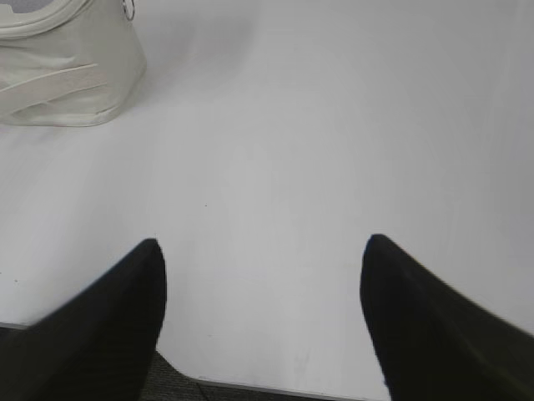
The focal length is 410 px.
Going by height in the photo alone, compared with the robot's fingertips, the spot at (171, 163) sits higher.
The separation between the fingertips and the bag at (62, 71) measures 36.2cm.
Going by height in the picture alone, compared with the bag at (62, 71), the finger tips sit lower.
